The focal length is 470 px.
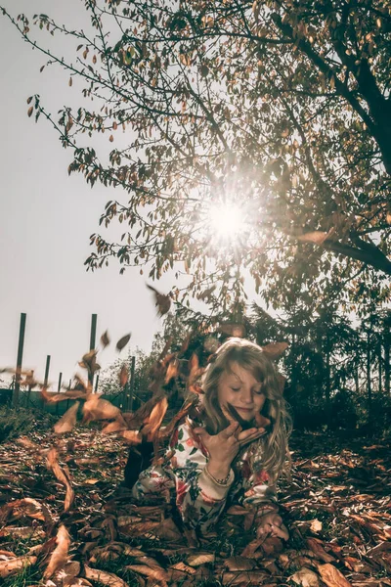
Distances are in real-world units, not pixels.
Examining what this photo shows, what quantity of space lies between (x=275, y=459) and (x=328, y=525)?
47cm

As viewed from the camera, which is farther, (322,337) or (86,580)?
(322,337)

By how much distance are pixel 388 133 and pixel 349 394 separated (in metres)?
4.45

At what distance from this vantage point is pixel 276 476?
2.99m

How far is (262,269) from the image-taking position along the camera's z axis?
6.79 meters

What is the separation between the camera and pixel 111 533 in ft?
8.05

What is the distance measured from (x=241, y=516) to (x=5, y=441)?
12.8 ft

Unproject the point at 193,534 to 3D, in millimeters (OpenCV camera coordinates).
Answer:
(-13, 1261, 2467)

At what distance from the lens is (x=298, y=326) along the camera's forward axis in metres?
8.87

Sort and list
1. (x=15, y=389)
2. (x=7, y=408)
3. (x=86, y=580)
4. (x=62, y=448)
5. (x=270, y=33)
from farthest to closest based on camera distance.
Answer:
(x=15, y=389) → (x=7, y=408) → (x=270, y=33) → (x=62, y=448) → (x=86, y=580)

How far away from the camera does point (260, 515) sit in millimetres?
2721

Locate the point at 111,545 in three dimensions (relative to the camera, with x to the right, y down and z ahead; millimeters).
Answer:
(-410, 1236, 2314)

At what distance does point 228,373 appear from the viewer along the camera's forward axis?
113 inches

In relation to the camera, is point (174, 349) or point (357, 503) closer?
point (357, 503)

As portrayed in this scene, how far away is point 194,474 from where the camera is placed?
270 cm

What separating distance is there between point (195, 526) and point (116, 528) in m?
0.43

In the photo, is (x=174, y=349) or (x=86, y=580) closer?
(x=86, y=580)

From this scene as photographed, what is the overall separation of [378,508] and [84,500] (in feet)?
6.48

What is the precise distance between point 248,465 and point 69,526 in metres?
1.10

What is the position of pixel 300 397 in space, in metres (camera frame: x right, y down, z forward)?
(1.86, 1.84, 8.35)

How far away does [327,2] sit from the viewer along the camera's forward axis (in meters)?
4.50

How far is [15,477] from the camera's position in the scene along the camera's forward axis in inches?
140

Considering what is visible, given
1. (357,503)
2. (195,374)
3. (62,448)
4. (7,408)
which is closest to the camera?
(195,374)
